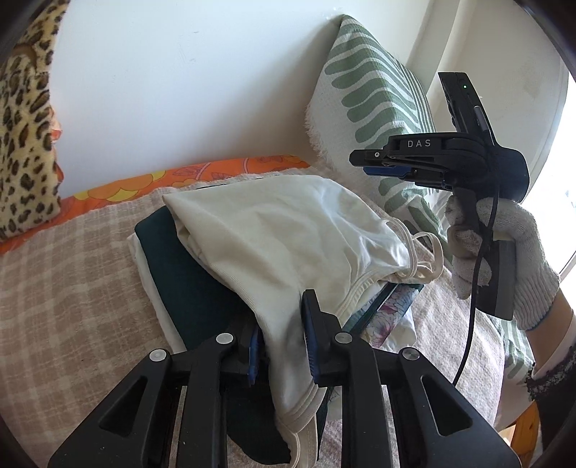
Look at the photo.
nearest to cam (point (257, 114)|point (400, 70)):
Point (257, 114)
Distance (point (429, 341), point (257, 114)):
52 centimetres
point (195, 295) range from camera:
11 centimetres
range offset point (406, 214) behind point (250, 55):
9 centimetres
